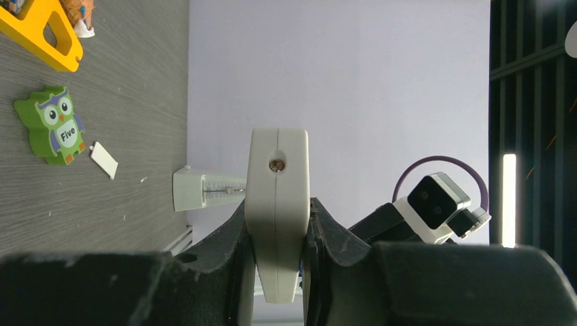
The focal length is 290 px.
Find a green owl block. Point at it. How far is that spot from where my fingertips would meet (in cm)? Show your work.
Where the fingertips would meet: pixel (282, 200), depth ≈ 14.9 cm
Green owl block: pixel (49, 118), depth ≈ 27.0 cm
Forward = object depth - fingertip depth = 27.0 - 14.9 = 12.1 cm
Right of the fingertips ≈ -21.9 cm
Down from the fingertips ≈ -6.0 cm
Total distance = √(forward² + right² + down²) = √(12.1² + (-21.9)² + (-6.0)²) = 25.7 cm
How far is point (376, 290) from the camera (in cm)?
3.8
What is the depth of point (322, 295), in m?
0.071
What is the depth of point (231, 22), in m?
0.851
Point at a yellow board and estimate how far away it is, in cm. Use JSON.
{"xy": [26, 30], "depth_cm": 24.6}
